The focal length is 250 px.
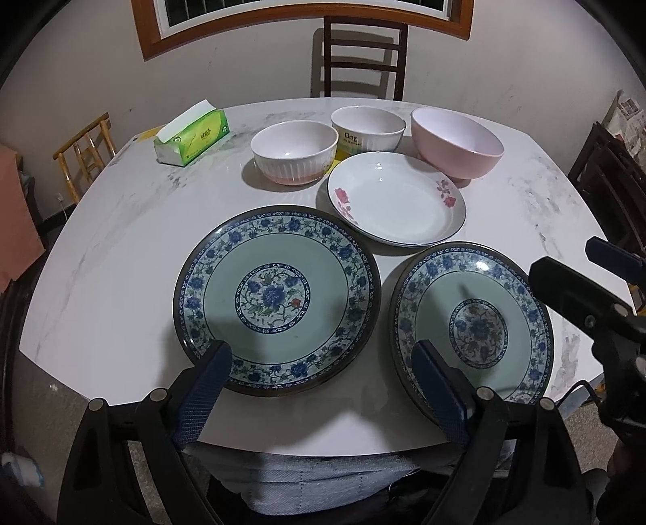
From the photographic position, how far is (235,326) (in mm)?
213

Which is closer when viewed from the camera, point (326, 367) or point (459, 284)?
point (326, 367)

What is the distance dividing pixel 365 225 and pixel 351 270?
6.8 cm

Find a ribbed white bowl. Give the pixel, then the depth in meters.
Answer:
[294, 151], 0.336 meters

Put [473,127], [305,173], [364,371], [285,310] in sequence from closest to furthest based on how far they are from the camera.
[364,371]
[285,310]
[305,173]
[473,127]

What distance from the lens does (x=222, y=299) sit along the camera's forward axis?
227 mm

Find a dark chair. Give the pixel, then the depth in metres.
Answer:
[363, 66], 0.744 metres

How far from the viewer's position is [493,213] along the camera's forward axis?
293mm

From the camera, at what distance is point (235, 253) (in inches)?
9.95

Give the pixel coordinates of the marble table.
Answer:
(105, 282)

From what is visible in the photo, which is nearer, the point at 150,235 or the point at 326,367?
the point at 326,367

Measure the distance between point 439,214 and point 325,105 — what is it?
412mm

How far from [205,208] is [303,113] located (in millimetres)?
326

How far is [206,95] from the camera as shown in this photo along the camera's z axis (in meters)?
0.858

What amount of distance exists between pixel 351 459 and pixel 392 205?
0.282 metres

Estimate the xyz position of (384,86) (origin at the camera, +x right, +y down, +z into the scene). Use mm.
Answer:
(298, -899, 910)

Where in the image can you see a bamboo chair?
(87,149)

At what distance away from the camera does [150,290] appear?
0.794 ft

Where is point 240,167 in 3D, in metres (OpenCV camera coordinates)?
(-0.129, -0.169, 0.353)

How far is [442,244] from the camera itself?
233 mm

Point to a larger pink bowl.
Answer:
[456, 141]

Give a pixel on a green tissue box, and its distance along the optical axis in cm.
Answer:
(191, 137), 35.0 cm

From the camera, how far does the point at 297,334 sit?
21.0 centimetres
